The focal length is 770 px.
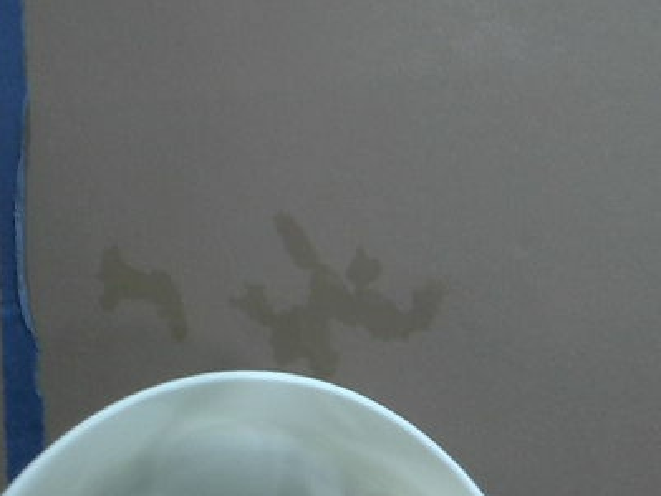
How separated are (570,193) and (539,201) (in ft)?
0.034

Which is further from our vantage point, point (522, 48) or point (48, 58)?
point (522, 48)

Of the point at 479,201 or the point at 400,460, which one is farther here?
the point at 479,201

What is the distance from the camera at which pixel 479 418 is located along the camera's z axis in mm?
215

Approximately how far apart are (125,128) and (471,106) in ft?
0.338

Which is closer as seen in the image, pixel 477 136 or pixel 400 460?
pixel 400 460

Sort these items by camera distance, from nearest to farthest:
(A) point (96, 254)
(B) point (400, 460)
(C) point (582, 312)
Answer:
(B) point (400, 460) < (A) point (96, 254) < (C) point (582, 312)

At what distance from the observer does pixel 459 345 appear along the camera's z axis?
21.8 centimetres

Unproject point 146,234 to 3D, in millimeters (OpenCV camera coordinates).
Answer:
(-51, -4, 210)

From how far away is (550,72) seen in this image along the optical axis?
0.796ft

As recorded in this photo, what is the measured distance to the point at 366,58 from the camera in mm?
233

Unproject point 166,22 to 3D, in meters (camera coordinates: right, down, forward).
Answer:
(-0.049, -0.067, 0.225)

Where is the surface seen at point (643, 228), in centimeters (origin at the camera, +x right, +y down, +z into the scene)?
(9.2, -0.6, 23.6)

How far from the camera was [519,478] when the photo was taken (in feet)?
0.698

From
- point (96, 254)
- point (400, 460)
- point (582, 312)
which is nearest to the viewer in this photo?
point (400, 460)

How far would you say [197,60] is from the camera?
22.4 centimetres

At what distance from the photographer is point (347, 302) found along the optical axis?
0.215m

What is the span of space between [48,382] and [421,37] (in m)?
0.148

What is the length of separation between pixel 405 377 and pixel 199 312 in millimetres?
58

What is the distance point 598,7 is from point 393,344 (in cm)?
12.9

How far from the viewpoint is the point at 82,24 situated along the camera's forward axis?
0.722ft

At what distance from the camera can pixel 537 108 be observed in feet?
0.784

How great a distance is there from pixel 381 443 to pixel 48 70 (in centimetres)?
13.8
